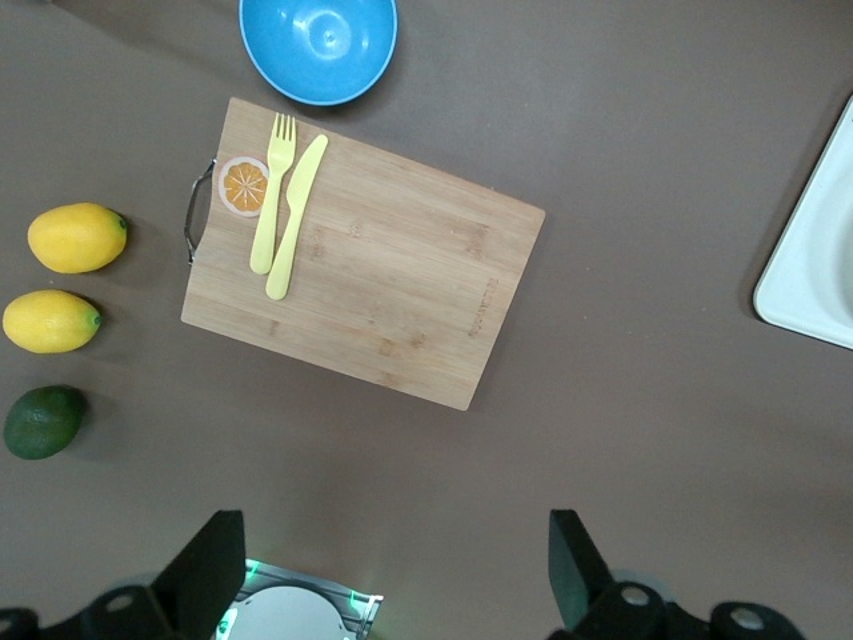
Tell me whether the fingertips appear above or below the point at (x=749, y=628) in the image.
above

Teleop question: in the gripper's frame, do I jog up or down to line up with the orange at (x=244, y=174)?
up

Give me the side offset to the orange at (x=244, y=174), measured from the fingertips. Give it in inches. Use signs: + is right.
-7

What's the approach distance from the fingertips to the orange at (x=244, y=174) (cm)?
36

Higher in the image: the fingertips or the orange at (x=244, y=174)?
the orange at (x=244, y=174)

